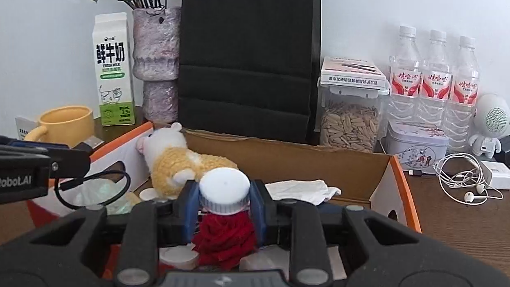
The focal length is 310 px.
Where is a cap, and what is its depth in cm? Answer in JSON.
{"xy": [222, 186], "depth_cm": 13.8}
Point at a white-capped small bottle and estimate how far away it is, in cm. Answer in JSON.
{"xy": [436, 68], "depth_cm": 43.3}
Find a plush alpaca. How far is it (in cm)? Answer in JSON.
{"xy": [172, 164], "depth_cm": 31.8}
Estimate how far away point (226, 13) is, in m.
0.513
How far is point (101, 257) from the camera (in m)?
0.075
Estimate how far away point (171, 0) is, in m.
0.653
